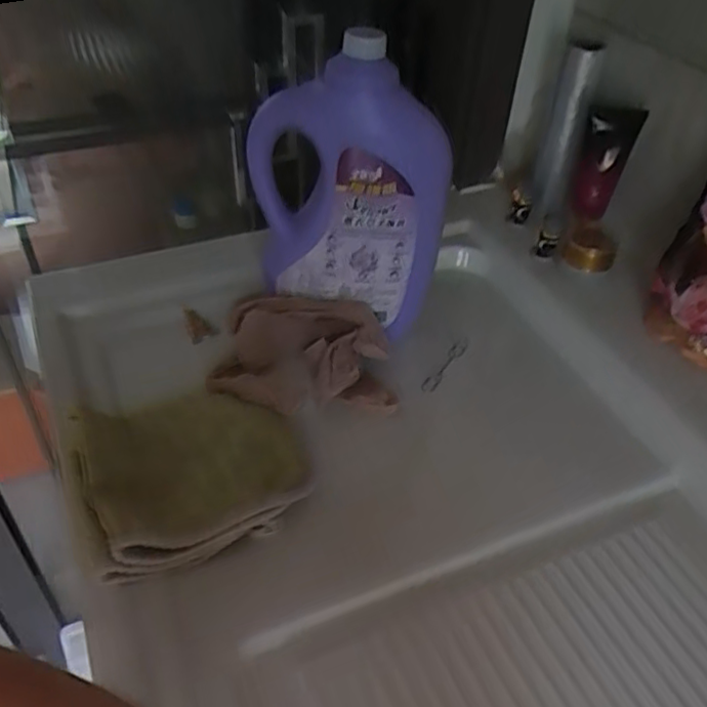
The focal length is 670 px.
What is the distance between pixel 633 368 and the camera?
2.569ft

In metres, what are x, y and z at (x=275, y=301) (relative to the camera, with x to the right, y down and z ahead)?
(-0.075, -0.050, 0.647)

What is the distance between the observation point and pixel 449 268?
791 millimetres

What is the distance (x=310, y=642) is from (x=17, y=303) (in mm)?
1340

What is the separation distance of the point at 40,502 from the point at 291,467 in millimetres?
923

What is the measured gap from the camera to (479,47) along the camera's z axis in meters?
0.767

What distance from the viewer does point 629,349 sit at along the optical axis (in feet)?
2.527

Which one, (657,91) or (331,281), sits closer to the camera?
(331,281)

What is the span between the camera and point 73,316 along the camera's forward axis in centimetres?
68.5

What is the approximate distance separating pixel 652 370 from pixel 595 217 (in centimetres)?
18.7

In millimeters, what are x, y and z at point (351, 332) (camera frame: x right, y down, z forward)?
(-1, -19, 622)

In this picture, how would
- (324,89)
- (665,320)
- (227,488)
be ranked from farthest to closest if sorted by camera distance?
1. (665,320)
2. (324,89)
3. (227,488)

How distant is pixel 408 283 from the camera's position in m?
0.632

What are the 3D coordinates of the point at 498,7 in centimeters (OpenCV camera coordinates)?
(16.0, -38.2, 74.3)

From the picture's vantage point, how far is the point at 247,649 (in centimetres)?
45.5

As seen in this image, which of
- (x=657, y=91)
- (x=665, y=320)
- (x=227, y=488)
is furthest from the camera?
(x=657, y=91)

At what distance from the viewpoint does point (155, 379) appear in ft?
2.375

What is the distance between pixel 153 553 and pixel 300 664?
0.411ft

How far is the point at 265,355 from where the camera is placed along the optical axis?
650 mm

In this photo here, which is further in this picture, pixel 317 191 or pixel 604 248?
pixel 604 248

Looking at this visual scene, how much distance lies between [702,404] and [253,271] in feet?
1.740

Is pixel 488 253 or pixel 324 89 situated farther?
pixel 488 253

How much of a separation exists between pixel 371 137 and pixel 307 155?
27.0cm
